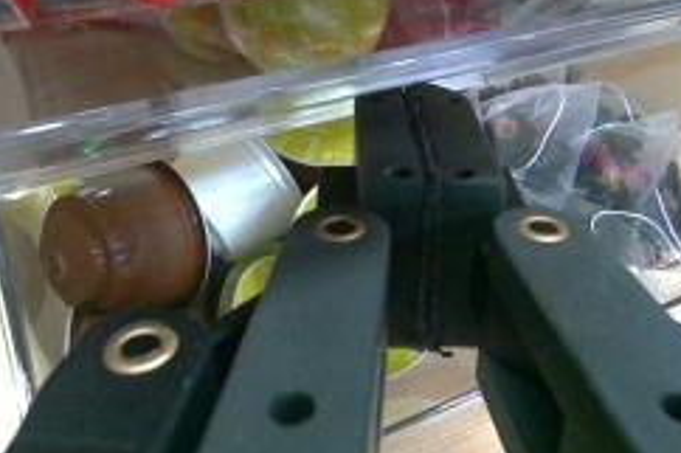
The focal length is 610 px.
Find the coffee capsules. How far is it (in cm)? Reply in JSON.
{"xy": [128, 240], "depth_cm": 17.2}
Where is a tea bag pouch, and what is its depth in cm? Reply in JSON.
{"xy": [592, 156], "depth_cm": 24.2}
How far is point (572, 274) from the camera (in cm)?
6.9
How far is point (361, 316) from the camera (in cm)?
6.2
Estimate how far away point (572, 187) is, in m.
0.241
